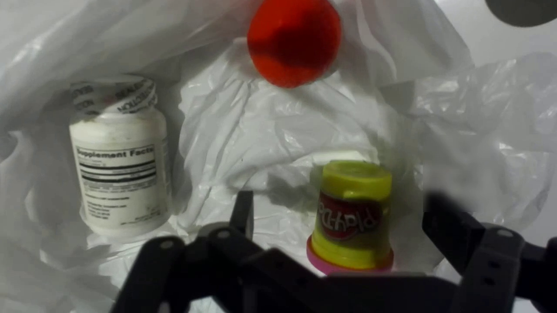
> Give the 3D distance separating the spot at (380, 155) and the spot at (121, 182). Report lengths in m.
Roughly 0.139 m.
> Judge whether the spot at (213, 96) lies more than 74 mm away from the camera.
Yes.
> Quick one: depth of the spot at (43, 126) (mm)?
Roughly 180 mm.
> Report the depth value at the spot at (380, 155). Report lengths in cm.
Roughly 18.2 cm.
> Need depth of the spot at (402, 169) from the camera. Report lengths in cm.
Roughly 17.3 cm.
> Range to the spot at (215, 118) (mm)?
Roughly 188 mm.
